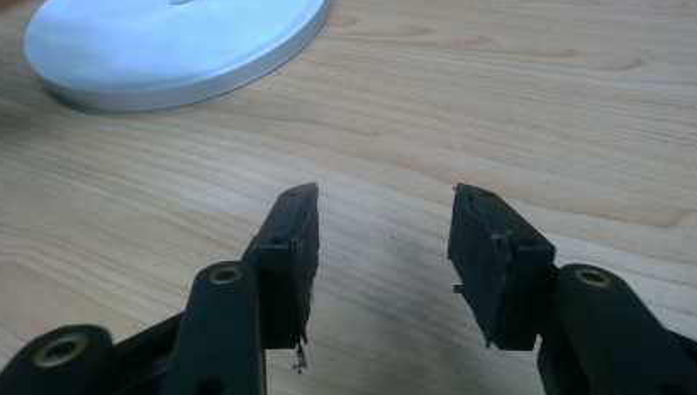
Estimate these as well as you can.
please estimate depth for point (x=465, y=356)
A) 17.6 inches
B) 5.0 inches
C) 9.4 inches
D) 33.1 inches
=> B
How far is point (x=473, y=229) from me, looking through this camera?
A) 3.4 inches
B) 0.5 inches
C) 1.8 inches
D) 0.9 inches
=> A
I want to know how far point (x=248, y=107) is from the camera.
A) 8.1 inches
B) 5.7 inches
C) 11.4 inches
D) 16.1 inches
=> A
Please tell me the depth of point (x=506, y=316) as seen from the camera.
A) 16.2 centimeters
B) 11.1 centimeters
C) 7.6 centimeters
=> C
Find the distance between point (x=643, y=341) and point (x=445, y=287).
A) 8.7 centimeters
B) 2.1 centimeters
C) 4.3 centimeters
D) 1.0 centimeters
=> A
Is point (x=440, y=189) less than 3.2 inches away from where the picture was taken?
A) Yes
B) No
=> B
